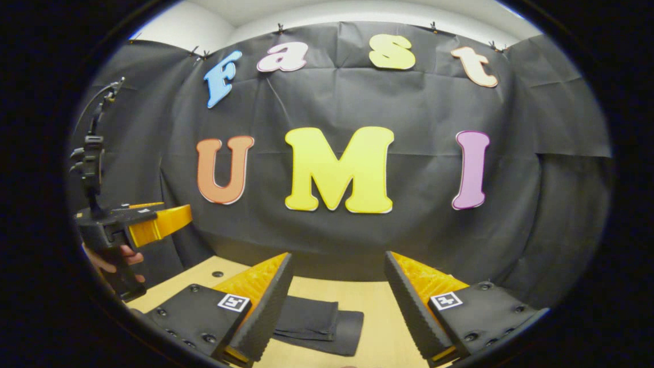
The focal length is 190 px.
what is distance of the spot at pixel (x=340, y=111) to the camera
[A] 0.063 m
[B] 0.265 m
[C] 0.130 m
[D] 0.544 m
D
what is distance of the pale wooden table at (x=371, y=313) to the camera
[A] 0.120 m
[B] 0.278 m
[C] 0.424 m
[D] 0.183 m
C
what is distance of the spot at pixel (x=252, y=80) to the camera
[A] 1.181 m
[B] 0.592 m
B
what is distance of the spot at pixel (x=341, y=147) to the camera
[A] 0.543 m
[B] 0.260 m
A
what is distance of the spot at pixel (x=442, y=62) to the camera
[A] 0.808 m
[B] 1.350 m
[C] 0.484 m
C
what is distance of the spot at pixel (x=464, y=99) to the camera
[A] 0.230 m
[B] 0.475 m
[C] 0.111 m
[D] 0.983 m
B
